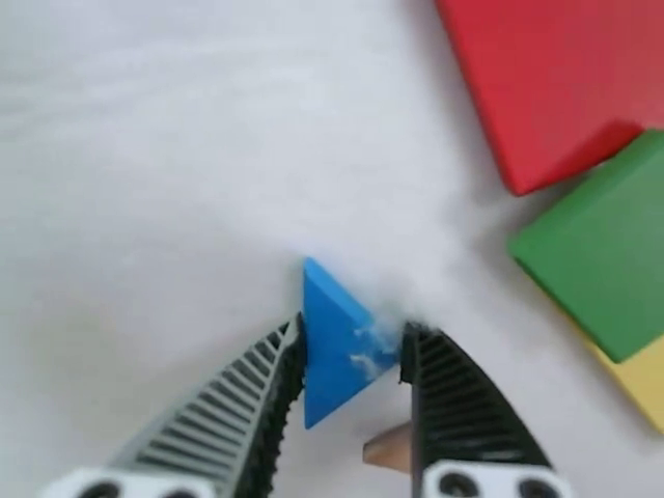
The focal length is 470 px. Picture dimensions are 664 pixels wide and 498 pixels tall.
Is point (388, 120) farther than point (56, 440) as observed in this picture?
No

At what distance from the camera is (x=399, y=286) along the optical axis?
0.111 metres

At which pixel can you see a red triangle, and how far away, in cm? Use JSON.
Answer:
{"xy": [561, 83], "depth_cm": 9.1}

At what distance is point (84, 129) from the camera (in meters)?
0.101

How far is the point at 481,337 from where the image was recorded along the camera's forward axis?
11.4cm

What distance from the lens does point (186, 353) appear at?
121mm

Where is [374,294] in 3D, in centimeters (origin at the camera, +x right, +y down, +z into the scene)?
(1.0, 1.1, 11.2)

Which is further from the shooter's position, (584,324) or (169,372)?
(169,372)

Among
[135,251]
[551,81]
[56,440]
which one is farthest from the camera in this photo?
[56,440]

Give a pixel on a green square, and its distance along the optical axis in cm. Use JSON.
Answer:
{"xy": [602, 260], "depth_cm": 9.4}

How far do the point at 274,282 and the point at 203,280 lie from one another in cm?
1.7

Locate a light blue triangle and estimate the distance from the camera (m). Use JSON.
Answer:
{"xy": [334, 357], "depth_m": 0.116}

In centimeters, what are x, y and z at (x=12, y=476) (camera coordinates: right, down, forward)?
(-9.6, 6.8, 14.0)

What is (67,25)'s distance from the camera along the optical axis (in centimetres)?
9.2

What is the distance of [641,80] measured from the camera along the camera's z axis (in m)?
0.090

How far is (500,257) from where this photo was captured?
0.105 metres

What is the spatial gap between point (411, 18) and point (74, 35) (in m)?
0.066

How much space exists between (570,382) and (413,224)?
5.8 centimetres

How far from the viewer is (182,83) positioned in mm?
94

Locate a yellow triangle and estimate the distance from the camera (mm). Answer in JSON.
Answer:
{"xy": [645, 387], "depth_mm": 114}

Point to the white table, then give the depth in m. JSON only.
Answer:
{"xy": [157, 155], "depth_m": 0.101}

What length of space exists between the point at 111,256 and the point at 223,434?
0.053 metres
